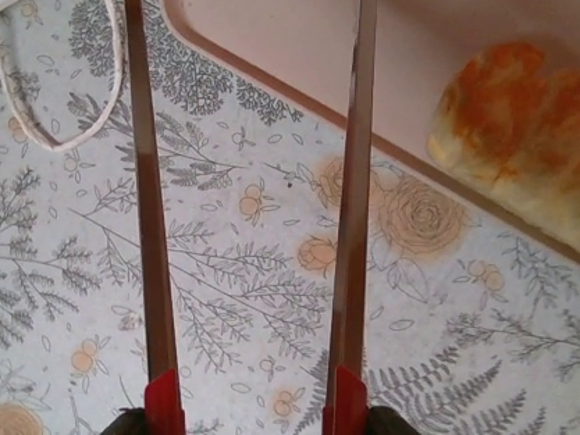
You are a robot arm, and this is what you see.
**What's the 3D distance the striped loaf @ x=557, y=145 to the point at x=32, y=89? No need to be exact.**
27 centimeters

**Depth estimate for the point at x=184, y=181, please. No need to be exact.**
29 centimeters

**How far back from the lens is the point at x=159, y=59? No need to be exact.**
30 centimeters

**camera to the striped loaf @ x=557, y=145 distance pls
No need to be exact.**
23 centimeters

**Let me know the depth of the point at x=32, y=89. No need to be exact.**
31 centimeters

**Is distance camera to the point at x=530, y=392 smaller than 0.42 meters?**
Yes

